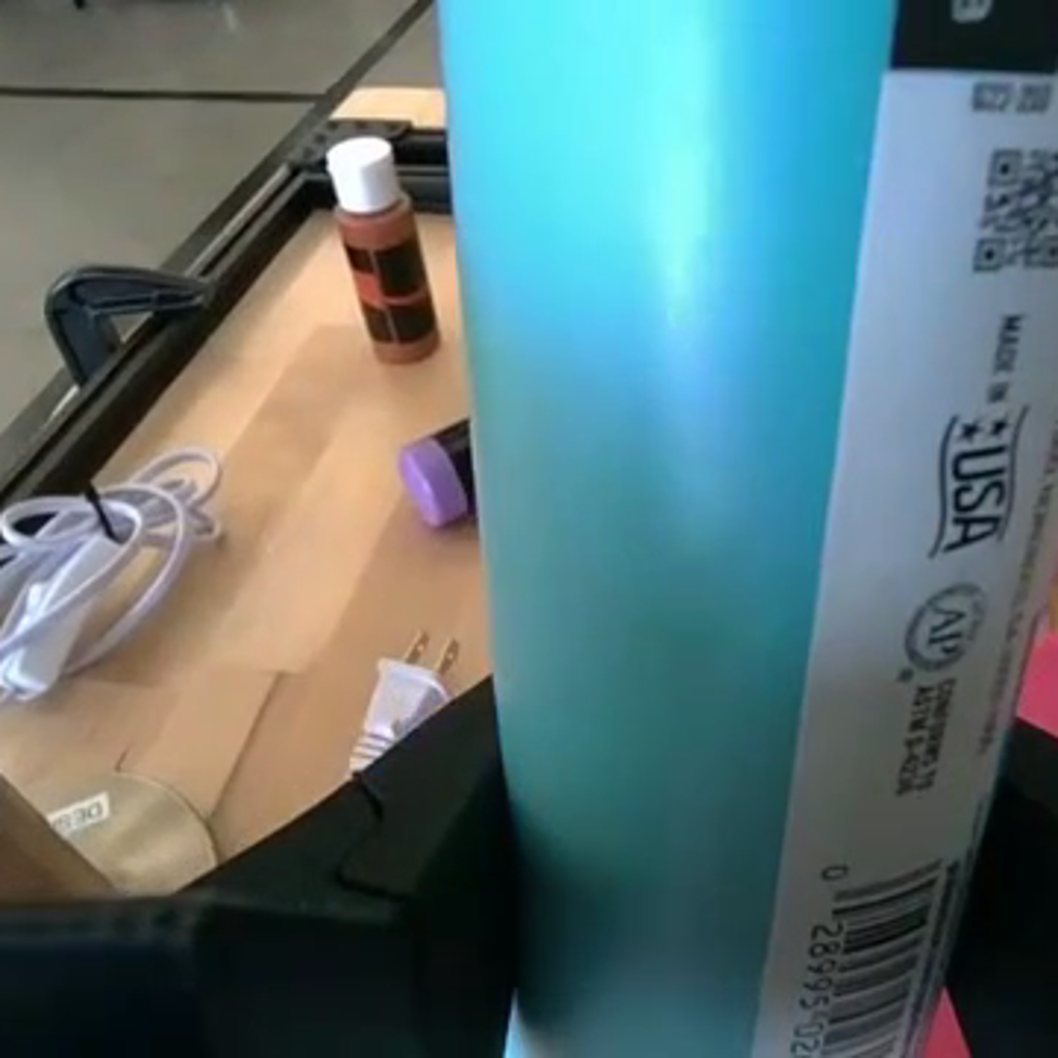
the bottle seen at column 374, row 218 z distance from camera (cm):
41.0
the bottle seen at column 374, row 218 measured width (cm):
3.2
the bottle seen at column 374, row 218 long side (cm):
10.0
